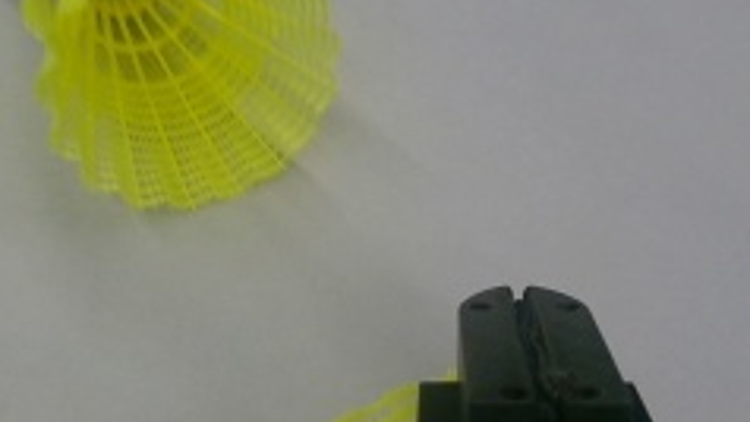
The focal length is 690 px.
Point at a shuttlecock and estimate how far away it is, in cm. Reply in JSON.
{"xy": [174, 11], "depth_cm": 17.3}
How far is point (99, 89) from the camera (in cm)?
15.9
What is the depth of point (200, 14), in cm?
17.3
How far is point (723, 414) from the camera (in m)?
0.174
